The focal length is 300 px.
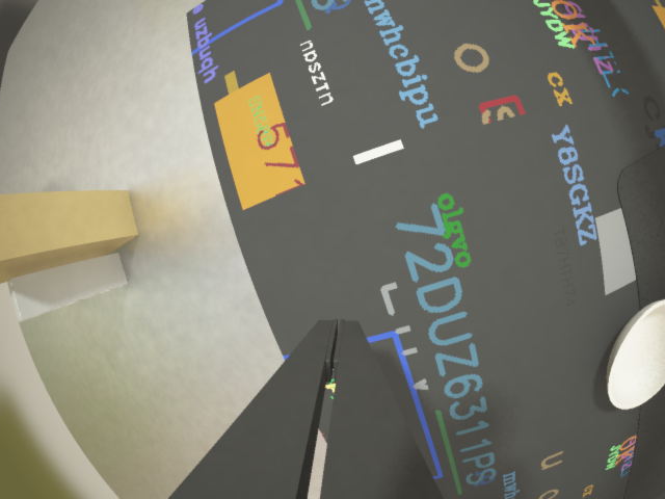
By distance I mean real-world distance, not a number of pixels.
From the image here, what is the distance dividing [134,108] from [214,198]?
28.07 inches

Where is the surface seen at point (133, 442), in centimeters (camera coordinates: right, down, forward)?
(-156.0, 145.2, 158.0)

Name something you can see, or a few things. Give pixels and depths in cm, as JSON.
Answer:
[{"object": "bowl", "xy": [646, 353], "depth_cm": 11.5}]

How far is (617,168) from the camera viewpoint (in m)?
0.114

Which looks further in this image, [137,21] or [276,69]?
[137,21]

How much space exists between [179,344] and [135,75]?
134.1cm

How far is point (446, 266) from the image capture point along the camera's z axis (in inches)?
5.90

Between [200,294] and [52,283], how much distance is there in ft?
2.252

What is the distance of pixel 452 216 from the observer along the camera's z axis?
145mm

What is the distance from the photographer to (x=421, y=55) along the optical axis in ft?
0.443

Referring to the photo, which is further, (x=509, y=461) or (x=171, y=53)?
(x=171, y=53)

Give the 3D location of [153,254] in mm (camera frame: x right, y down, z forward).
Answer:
(-812, 21, 1177)

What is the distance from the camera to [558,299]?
13.6 centimetres

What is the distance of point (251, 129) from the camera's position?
0.537 ft

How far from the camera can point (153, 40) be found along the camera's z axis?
40.97 inches

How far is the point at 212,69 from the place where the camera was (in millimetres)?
164

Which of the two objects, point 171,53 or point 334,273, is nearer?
point 334,273

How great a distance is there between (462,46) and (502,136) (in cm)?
5.8
